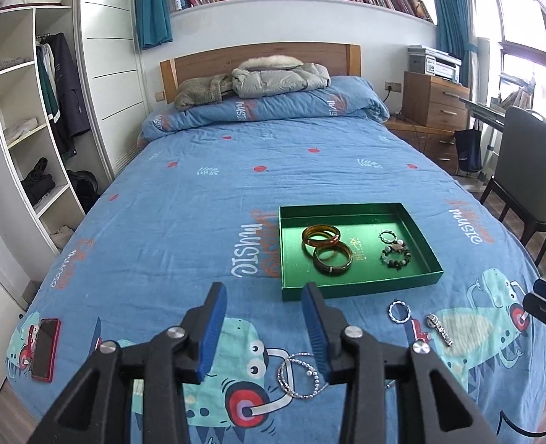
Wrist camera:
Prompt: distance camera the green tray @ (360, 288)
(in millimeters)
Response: 348

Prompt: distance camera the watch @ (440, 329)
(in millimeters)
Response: 287

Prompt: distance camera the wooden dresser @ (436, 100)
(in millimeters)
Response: 1312

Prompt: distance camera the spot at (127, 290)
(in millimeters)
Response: 395

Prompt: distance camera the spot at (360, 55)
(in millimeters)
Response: 1410

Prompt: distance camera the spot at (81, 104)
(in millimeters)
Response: 896

